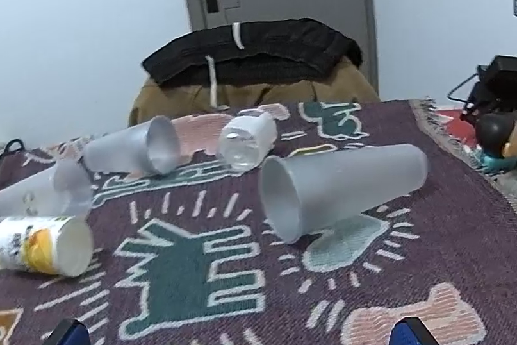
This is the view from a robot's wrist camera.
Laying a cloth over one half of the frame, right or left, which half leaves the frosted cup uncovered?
left

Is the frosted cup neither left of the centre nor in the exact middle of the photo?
yes

